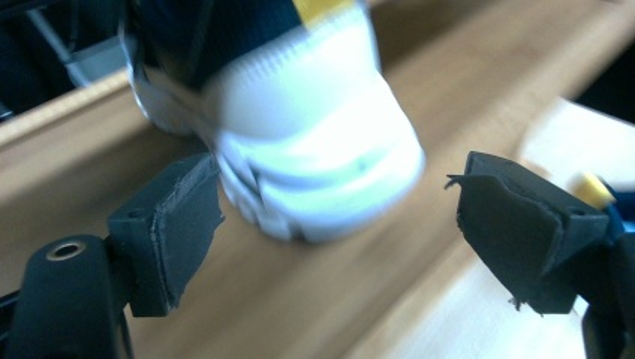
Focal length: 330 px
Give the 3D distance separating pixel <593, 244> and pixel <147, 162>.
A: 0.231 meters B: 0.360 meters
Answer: A
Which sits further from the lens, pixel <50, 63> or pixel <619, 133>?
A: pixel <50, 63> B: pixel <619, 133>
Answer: A
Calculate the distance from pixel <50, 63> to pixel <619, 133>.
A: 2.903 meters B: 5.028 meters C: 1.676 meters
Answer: C
